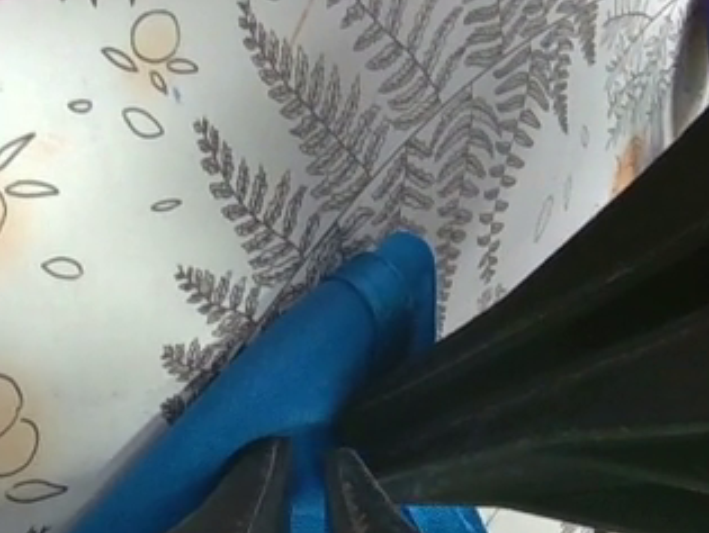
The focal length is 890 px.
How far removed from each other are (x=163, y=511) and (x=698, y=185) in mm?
89

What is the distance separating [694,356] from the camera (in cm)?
11.8

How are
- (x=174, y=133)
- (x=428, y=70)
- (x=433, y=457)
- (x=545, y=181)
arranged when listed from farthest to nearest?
(x=545, y=181), (x=428, y=70), (x=433, y=457), (x=174, y=133)

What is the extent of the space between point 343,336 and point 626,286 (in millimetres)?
47

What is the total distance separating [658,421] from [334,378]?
5.4 cm

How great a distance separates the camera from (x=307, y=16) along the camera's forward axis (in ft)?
0.455

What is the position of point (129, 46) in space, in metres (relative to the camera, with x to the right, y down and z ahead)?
(-0.028, -0.027, 0.113)

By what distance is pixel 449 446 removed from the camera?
141mm

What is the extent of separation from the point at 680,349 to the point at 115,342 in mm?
77

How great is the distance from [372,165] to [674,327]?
0.204ft

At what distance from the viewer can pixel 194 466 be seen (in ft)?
0.427

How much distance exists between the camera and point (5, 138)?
0.331 feet

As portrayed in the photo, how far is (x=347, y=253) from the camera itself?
0.161m

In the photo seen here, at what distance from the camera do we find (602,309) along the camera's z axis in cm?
13.9

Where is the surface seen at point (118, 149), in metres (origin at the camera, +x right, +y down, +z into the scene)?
(-0.030, -0.015, 0.114)

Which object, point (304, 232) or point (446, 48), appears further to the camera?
point (446, 48)

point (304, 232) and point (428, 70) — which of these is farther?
point (428, 70)

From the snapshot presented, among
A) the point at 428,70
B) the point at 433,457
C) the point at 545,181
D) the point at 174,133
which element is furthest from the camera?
the point at 545,181

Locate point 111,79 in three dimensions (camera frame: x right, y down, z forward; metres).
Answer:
(-0.030, -0.023, 0.112)

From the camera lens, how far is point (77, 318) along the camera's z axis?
0.114m

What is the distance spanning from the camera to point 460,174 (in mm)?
188

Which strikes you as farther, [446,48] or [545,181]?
[545,181]
